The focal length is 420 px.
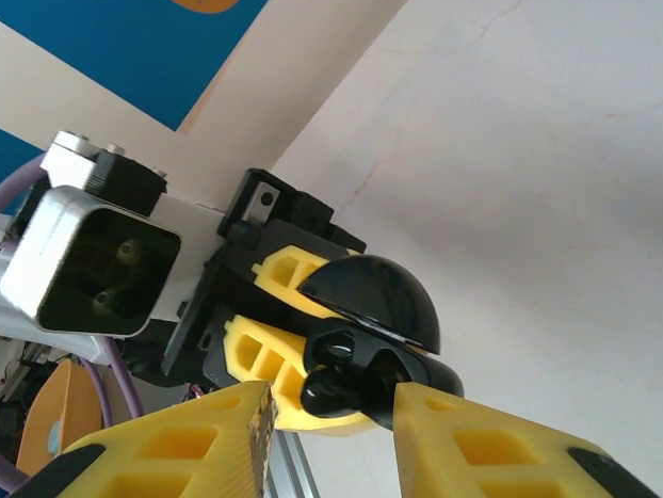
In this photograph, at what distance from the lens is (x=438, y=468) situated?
5.9 cm

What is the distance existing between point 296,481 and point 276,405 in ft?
0.938

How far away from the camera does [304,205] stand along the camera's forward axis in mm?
189

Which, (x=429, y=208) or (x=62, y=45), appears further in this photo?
(x=62, y=45)

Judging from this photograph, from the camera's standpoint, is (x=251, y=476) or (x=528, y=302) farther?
(x=528, y=302)

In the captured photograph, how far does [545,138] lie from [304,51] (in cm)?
41.2

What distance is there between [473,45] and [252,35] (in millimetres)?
312

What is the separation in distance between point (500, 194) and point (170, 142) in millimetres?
484

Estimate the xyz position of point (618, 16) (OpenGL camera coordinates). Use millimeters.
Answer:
(234, 189, -340)

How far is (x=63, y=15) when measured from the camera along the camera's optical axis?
495 millimetres

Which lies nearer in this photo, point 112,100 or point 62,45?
point 62,45

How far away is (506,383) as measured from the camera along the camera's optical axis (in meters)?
0.287

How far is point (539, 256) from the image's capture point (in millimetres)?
306

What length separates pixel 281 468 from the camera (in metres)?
0.392

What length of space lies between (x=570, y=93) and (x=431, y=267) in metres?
0.182

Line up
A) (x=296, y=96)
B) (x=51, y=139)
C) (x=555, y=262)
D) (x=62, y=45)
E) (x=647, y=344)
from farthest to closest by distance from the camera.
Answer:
(x=296, y=96)
(x=51, y=139)
(x=62, y=45)
(x=555, y=262)
(x=647, y=344)

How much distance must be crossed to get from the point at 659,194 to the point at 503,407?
172 millimetres

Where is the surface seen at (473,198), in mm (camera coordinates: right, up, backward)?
(124, 44, -365)

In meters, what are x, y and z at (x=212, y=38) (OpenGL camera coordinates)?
(-0.163, 0.289, -0.569)

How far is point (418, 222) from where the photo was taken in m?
0.398

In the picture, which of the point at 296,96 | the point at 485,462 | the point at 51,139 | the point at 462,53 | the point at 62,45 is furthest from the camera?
the point at 296,96

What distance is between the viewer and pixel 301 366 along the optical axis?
0.137m

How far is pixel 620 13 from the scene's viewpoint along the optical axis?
34.0cm
